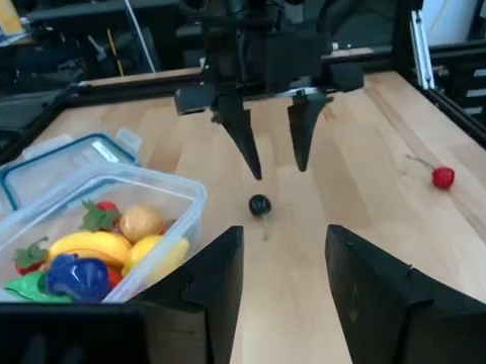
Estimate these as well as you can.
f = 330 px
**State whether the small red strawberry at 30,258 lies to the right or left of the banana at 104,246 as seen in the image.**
Left

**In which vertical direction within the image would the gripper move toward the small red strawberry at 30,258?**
Down

